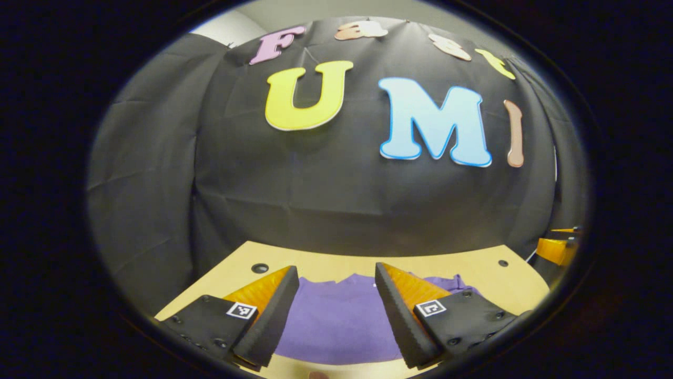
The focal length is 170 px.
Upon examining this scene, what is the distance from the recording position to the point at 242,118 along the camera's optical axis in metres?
0.55

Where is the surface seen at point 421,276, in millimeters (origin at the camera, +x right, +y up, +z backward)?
(268, -298, -419)

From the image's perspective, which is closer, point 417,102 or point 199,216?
point 417,102

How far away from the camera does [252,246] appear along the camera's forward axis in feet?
1.88

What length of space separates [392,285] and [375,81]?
1.990 feet

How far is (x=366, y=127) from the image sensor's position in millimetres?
471

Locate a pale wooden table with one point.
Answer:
[489, 266]

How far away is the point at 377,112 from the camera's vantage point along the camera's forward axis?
17.95 inches

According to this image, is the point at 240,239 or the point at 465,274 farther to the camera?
the point at 240,239

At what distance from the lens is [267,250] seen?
558 mm

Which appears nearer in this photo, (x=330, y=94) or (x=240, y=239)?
(x=330, y=94)

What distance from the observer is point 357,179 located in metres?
0.51

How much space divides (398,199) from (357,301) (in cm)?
35.0

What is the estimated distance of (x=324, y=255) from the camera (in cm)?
57.0

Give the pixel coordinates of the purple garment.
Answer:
(336, 321)

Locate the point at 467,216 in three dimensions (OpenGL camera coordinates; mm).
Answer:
(471, -96, -468)

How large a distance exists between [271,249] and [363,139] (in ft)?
1.78

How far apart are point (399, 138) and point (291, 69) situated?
1.733 ft

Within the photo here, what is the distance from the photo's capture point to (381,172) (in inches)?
19.21
